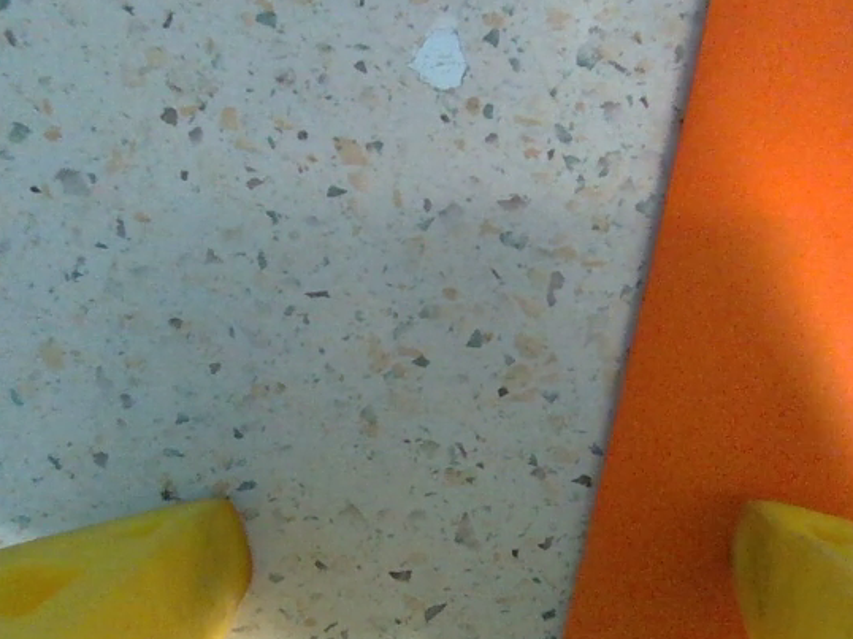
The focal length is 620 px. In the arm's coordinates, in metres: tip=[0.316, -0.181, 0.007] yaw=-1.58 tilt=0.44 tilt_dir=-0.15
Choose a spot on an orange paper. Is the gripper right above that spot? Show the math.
Orange paper: at (807, 355)
Going straight down, the gripper lands at: (482, 533)
Offset right in the image ≈ 0.049 m
Offset up in the image ≈ 0.027 m
Image right, in the arm's axes = (cos(yaw), sin(yaw)) = (cos(-1.58), sin(-1.58)) = (-0.009, -1.000)
Image up, in the arm's axes = (-sin(yaw), cos(yaw)) = (1.000, -0.009)
Move = offset right · image right + offset up · image up = 0.049 · (-0.009, -1.000) + 0.027 · (1.000, -0.009) = (0.027, -0.049) m
Goal = tip + move = (0.316, -0.181) + (0.027, -0.049) = (0.343, -0.230) m
Length of the move = √(0.027² + (-0.049)²) = 0.056 m
Lined up (within 0.02 m)? 0.056 ≥ 0.02, so no
